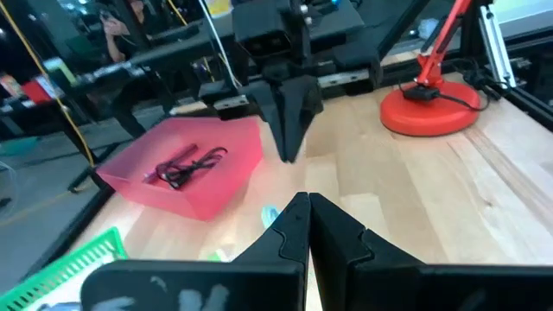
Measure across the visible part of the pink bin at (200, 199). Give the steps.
Real size: about 27.9 cm
Edges: (98, 169), (252, 169)
Apparent size = 252 - 98 = 154 px
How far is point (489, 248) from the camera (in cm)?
26.6
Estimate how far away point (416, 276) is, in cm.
3.6
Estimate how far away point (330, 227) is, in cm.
7.8
